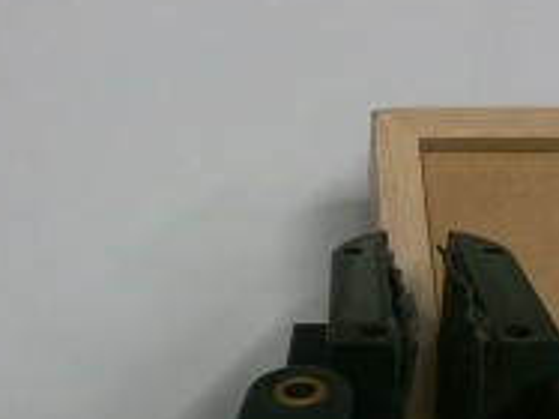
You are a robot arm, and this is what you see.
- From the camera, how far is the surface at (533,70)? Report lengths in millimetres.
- 184 mm
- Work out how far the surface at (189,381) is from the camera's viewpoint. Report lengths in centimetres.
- 13.5 cm
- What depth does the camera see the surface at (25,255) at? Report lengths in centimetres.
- 15.8 cm
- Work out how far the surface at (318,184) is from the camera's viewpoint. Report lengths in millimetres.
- 164 mm
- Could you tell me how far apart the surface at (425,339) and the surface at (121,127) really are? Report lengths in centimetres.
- 11.4 cm
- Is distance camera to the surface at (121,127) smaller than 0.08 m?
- no
